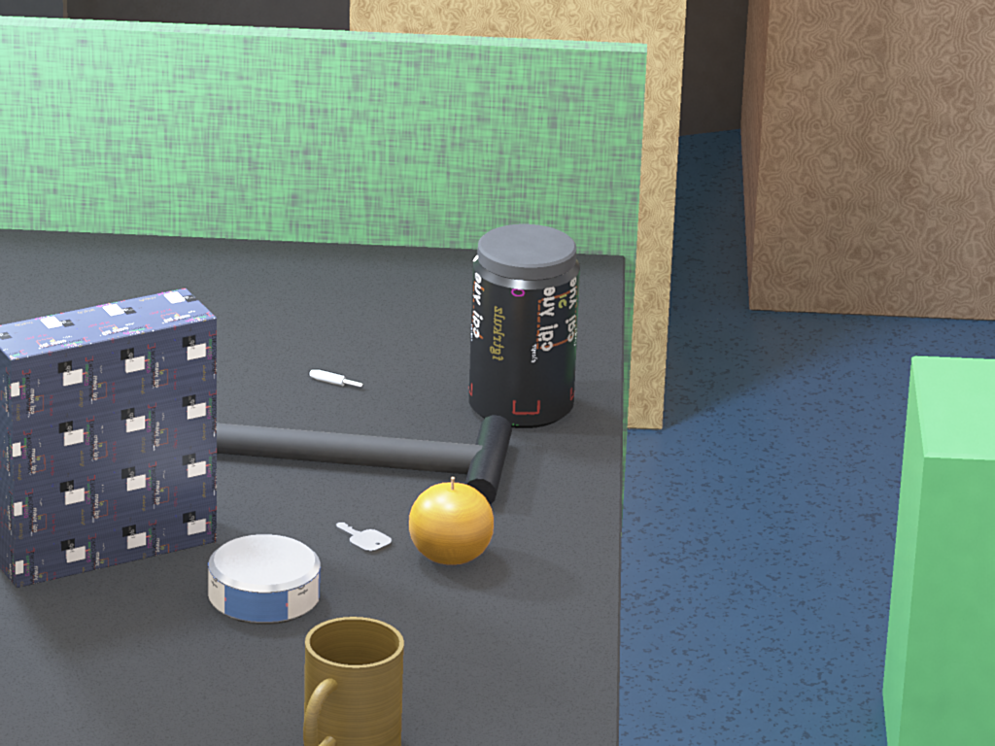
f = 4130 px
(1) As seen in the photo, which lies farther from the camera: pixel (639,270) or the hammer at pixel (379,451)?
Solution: pixel (639,270)
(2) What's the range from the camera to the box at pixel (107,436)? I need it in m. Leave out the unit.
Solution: 3.15
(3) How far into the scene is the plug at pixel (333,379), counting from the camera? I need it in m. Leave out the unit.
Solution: 3.48
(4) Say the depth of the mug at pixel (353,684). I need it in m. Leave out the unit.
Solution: 2.92
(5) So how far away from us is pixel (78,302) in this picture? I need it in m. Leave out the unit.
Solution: 3.61
